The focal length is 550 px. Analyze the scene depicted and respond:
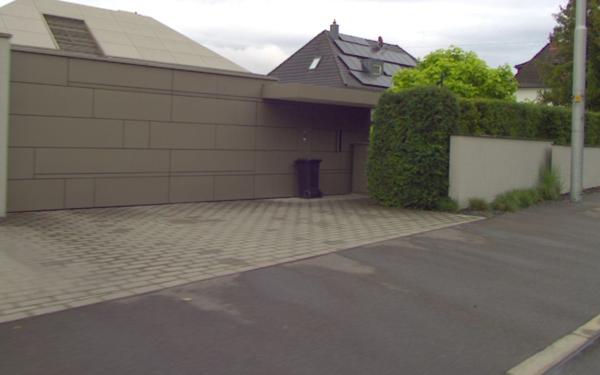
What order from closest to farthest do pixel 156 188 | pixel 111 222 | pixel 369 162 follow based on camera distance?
pixel 111 222 < pixel 156 188 < pixel 369 162

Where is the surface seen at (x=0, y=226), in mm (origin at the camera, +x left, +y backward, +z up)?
(4210, -7351, -548)

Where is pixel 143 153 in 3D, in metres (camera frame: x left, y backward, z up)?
(3.04, -10.37, 0.62)

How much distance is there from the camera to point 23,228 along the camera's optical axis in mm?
7195

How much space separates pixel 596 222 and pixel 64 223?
27.7 feet

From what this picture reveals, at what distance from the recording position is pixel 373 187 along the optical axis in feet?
38.2

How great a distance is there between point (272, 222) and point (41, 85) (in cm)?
458

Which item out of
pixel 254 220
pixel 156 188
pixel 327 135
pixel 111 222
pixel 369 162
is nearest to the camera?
pixel 111 222

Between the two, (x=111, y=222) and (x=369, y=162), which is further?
(x=369, y=162)

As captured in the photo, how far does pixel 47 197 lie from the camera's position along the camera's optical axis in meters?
9.13

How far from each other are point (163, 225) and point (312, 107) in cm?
639

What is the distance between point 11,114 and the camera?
8.58 meters

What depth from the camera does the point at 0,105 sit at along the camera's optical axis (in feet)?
26.4

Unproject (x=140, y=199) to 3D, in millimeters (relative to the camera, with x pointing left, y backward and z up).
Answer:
(3104, -10395, -240)

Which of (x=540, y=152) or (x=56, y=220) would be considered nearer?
(x=56, y=220)

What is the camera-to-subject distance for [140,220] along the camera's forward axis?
8.31 metres

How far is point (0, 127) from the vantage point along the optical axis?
807 cm

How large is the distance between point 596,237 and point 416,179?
10.6ft

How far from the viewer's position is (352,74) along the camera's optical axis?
36976 millimetres

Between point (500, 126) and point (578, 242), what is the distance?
5.91 metres

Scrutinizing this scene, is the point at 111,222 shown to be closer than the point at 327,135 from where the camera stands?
Yes

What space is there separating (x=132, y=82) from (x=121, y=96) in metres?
0.35

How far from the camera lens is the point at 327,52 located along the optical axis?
39057 mm
